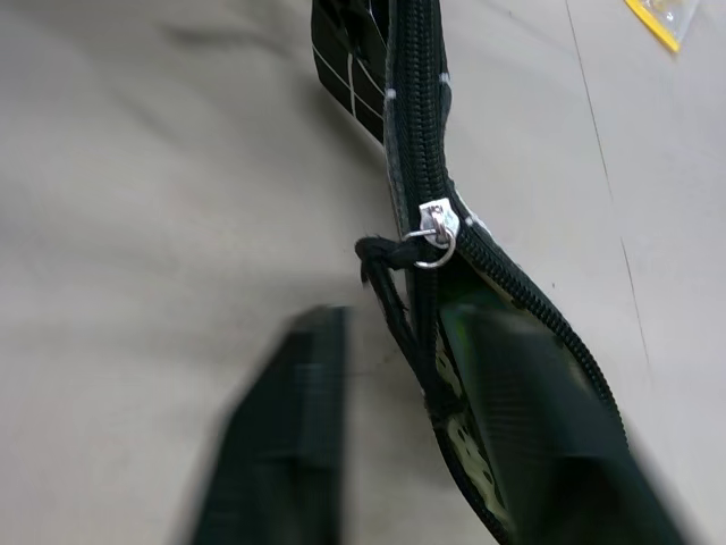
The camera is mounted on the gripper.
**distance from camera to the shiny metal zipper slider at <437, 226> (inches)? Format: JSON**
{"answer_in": 4.5}

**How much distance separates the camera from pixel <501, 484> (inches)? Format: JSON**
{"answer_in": 2.9}

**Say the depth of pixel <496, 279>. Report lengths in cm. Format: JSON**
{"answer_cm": 11.0}

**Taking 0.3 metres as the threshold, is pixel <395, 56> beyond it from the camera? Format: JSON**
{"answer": false}

